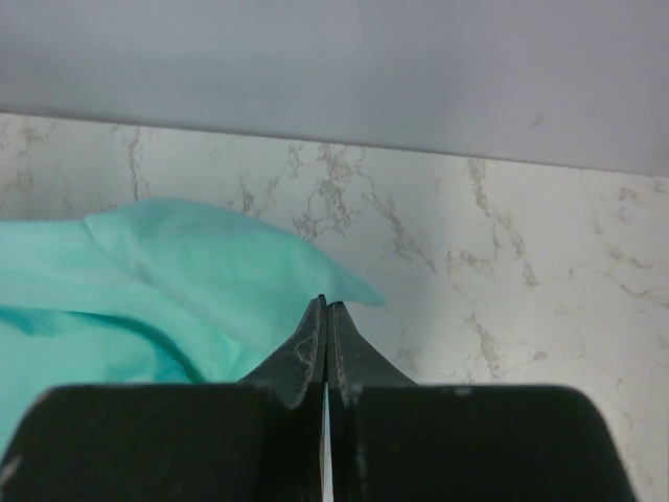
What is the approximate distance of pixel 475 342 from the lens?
407 millimetres

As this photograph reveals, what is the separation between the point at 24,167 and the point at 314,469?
2.135 ft

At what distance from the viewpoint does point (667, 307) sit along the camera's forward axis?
386mm

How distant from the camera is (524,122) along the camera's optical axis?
36.7 centimetres

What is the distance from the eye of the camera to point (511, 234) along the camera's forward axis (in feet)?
1.39

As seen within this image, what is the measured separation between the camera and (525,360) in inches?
15.61

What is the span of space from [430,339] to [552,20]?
0.29m

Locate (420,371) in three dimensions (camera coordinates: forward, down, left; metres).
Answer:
(0.410, 0.120, -0.089)

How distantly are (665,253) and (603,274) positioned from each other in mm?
61

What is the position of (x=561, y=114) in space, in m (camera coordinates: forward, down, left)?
(0.345, -0.117, -0.195)

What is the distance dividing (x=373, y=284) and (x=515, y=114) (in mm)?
211

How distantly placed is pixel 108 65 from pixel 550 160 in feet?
1.52

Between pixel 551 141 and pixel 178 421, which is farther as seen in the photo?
pixel 551 141

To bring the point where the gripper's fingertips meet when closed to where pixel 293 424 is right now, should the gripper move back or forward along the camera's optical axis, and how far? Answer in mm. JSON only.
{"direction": "back", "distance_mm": 103}

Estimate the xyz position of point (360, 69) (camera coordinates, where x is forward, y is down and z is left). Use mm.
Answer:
(341, -153, -23)

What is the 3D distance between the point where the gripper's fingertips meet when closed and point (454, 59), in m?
0.25

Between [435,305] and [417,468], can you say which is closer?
[417,468]

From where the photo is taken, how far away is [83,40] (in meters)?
0.37

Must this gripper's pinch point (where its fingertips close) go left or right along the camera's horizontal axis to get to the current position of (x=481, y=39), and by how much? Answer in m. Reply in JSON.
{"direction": "right", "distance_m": 0.106}

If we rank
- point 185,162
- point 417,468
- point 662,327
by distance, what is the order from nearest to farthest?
point 417,468 → point 662,327 → point 185,162

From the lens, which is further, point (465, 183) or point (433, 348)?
point (465, 183)

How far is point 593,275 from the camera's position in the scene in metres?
0.40

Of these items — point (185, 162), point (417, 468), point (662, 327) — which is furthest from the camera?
point (185, 162)

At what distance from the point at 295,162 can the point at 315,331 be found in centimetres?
39.5

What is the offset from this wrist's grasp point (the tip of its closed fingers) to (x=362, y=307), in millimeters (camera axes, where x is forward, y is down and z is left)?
(283, 38, -33)

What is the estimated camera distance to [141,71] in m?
0.41

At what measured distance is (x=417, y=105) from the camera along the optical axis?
1.226 feet
